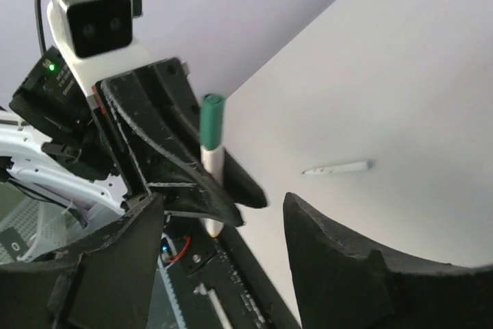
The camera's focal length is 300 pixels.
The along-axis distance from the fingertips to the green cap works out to thirty-six millimetres.
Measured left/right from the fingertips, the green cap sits five millimetres left.
